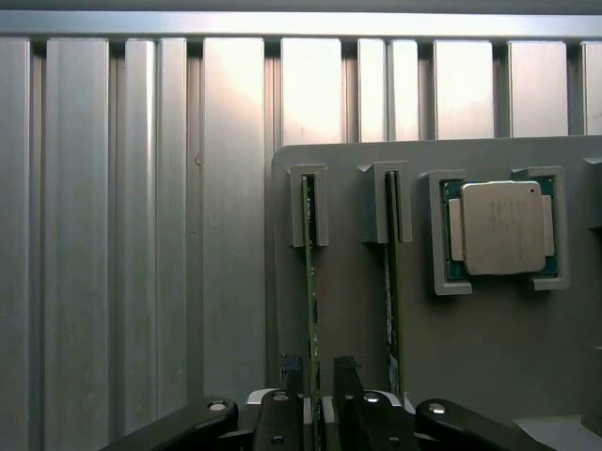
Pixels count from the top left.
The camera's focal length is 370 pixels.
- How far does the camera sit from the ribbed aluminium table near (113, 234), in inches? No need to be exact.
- roughly 7 in
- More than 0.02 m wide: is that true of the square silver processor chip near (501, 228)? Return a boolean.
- true
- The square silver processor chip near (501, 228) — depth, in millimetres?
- roughly 169 mm
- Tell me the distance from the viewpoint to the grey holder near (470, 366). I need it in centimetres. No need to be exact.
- roughly 18 cm
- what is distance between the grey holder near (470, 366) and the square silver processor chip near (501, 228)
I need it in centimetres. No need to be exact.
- roughly 7 cm
